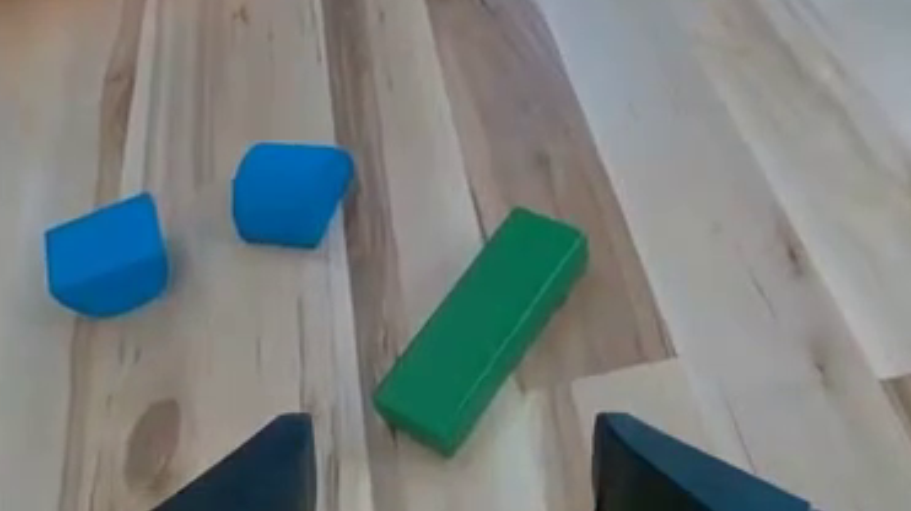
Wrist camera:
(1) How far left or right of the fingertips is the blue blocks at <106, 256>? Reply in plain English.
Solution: Estimate: 102mm to the left.
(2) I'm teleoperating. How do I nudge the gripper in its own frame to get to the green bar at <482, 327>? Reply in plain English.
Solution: It's 15mm to the right, 27mm down and 108mm forward in the gripper's frame.
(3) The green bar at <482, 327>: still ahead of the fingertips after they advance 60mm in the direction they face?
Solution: yes
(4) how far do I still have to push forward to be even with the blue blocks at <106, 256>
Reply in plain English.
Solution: Approx. 153mm.
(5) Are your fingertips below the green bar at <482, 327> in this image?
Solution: Yes.
